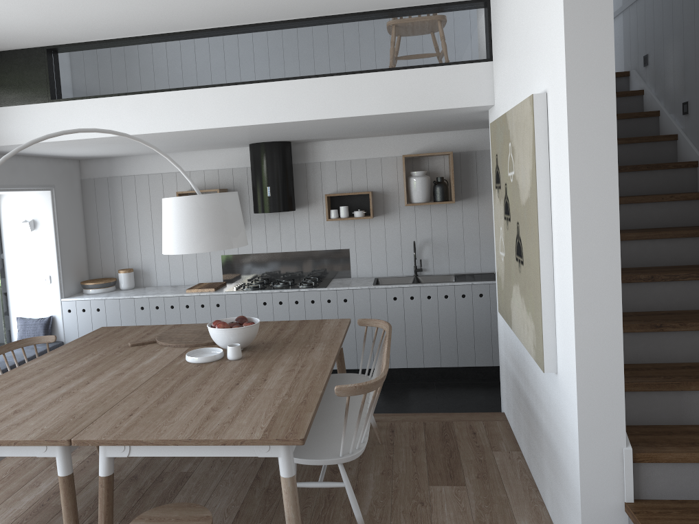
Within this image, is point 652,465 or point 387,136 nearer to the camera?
point 652,465

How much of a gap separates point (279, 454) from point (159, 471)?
174 cm

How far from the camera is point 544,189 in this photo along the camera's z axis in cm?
266

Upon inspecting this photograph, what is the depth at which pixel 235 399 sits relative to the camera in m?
2.75

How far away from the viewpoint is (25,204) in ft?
19.1

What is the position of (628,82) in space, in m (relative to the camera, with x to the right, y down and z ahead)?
(2.21, -1.43, 4.89)

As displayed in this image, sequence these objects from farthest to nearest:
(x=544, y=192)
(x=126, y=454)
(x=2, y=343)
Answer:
(x=2, y=343) → (x=544, y=192) → (x=126, y=454)

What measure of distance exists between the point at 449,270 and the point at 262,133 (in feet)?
7.82

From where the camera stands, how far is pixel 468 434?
13.5 ft

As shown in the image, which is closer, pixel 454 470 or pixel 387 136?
pixel 454 470

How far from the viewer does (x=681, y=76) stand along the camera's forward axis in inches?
159

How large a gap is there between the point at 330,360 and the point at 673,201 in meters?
2.22

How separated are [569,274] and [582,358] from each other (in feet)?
1.07

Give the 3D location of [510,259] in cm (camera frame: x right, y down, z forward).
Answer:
(89, -2, 345)

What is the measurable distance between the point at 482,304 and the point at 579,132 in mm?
3352

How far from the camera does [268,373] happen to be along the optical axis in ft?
10.2

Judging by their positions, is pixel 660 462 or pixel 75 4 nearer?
pixel 660 462

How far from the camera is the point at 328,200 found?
5949mm

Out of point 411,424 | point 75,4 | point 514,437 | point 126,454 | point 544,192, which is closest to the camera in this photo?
point 126,454

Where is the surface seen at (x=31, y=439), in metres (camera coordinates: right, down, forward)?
(-1.26, 0.71, 2.39)

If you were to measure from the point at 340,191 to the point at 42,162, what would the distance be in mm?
2902

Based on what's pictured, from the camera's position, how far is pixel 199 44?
4227 millimetres

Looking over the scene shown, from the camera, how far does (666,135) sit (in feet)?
13.5
